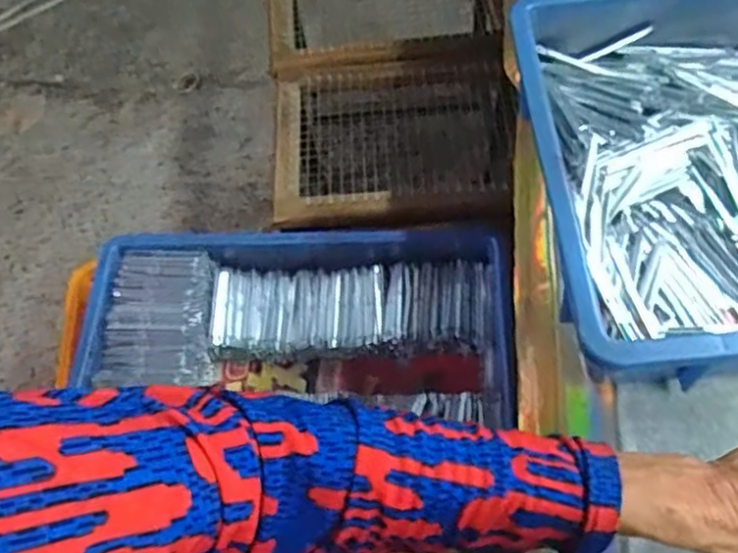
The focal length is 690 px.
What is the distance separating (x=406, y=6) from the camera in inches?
60.65

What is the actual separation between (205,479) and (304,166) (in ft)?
2.050

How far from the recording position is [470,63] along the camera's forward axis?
89.3cm

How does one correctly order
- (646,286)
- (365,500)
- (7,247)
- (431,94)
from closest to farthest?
1. (365,500)
2. (646,286)
3. (431,94)
4. (7,247)

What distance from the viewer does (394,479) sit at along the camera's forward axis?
287 millimetres

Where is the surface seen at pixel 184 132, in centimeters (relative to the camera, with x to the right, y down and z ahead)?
(-34.5, -27.0, 131.1)

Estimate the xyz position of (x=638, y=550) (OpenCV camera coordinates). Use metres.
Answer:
(0.149, 0.152, 0.372)

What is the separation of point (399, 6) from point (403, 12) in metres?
0.019

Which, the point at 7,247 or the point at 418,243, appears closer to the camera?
the point at 418,243

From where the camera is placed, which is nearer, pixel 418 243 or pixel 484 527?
pixel 484 527

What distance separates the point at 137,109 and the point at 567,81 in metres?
1.024

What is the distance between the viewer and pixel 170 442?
0.798ft

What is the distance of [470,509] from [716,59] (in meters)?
0.408

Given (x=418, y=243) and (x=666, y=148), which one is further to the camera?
(x=418, y=243)

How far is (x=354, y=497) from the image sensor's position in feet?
0.927

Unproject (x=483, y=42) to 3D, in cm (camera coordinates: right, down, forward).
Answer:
(15.0, -30.6, 89.8)

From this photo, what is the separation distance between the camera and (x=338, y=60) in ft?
2.981

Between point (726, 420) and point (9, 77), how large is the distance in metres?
1.496

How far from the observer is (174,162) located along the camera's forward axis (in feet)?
4.153

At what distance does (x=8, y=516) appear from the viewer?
18.9 cm

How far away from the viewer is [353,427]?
292 millimetres

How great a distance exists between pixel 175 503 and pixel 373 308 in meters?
0.508

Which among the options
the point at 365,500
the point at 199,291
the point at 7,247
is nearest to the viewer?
the point at 365,500
